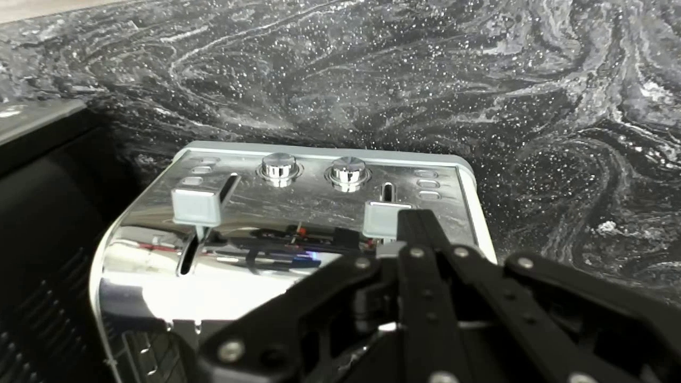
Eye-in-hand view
Operator: is the surface at (360,172) more distant from the lens than the surface at (109,251)
Answer yes or no.
Robot: Yes.
Operator: The surface at (520,206) vs the surface at (583,50): is the first one nearer the camera? Answer yes or no.
Robot: No.
Operator: how far away is the surface at (532,148) from the camera in this shot
Robot: Around 0.353m.
Operator: If I'm looking through this camera, how far away is the surface at (309,168)?
Robot: Around 0.325m.
Operator: Distance between the surface at (583,50) and the surface at (309,168) please
Robot: Around 0.237m.
Operator: Tell me the distance from the viewpoint to the surface at (525,188).
Robot: Around 0.373m.
